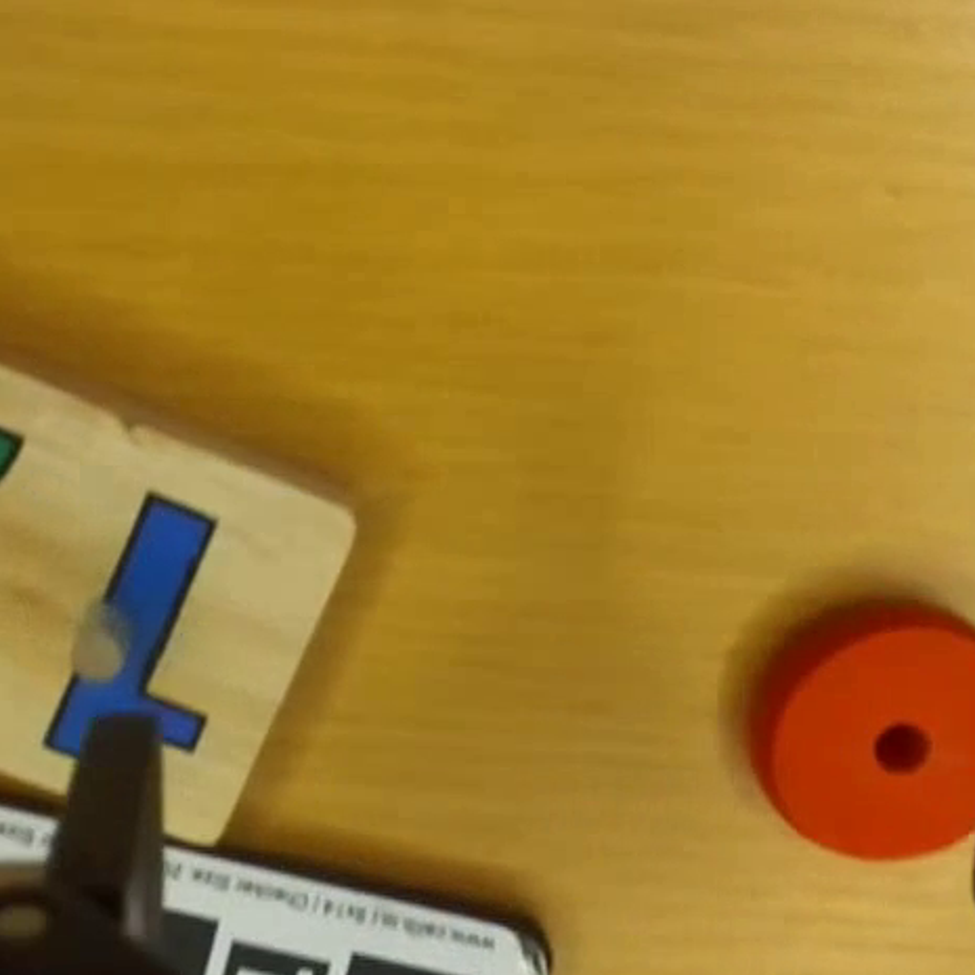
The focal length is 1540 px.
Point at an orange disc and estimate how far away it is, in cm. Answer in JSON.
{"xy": [892, 692], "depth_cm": 21.1}
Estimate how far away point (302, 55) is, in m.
0.20
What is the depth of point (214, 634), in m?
0.21
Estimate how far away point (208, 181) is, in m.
0.20
